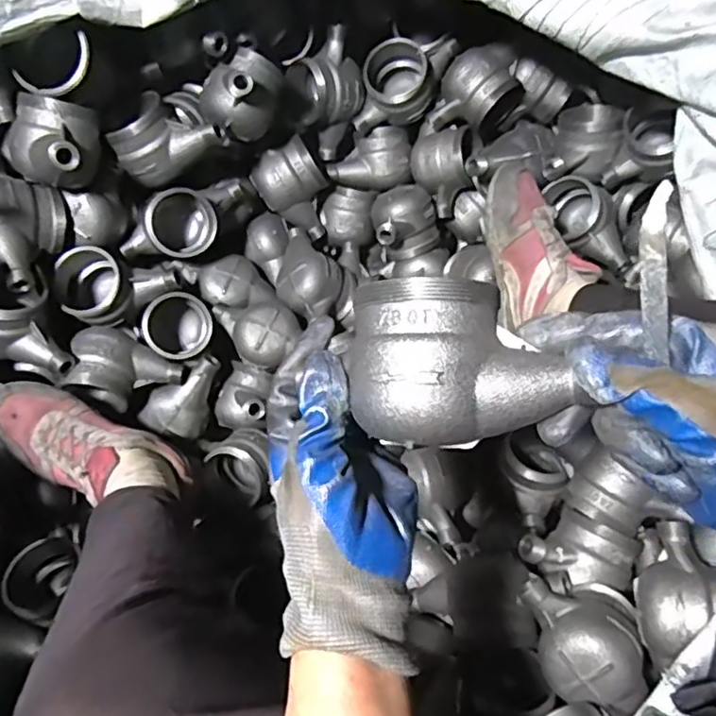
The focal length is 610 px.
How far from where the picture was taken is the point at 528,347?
12.09 inches

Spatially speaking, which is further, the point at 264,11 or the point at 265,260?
the point at 265,260

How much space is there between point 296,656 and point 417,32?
776 millimetres

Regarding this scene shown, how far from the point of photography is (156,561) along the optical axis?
417 millimetres

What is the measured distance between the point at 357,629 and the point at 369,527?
4.7cm

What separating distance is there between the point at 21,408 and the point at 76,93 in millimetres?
318

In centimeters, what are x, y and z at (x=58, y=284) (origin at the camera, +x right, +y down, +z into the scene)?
(-33.1, -8.1, 67.4)

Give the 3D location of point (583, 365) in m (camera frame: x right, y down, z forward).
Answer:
(0.100, 0.003, 0.272)

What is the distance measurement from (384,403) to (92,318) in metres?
0.495

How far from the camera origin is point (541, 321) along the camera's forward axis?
0.308 m

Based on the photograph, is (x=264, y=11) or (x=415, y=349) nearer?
(x=415, y=349)

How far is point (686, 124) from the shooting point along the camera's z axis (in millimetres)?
563

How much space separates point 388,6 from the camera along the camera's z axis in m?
0.766

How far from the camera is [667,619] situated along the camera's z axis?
0.487m

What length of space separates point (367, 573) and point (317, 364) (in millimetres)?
107

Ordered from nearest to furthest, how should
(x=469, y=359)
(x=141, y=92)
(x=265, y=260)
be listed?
(x=469, y=359) → (x=141, y=92) → (x=265, y=260)

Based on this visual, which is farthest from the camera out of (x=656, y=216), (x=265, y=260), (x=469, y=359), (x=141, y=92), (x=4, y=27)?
(x=265, y=260)

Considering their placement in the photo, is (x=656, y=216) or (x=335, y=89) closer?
(x=656, y=216)

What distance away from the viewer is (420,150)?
0.792m

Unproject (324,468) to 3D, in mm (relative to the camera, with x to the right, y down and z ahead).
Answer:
(-17, 55, 301)

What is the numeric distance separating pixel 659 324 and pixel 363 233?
59.7 centimetres

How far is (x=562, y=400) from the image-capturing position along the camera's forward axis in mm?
291

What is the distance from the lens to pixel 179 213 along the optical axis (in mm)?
765
